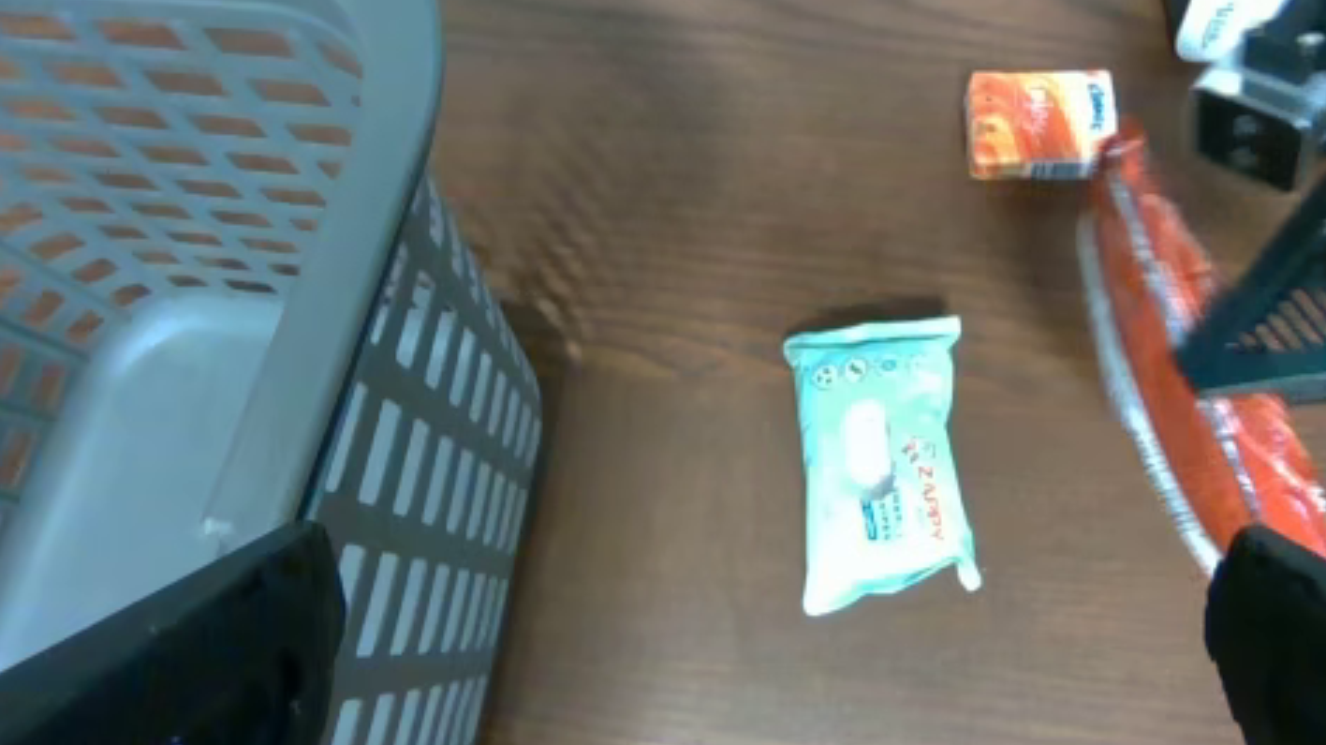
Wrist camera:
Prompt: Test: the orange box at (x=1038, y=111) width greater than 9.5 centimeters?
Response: no

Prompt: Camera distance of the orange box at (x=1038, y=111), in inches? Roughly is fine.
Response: 19 inches

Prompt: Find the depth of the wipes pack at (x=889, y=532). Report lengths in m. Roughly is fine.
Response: 0.39 meters

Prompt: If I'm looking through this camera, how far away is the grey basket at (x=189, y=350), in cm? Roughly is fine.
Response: 46 centimeters

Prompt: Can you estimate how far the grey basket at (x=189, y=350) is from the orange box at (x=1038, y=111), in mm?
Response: 452 millimeters

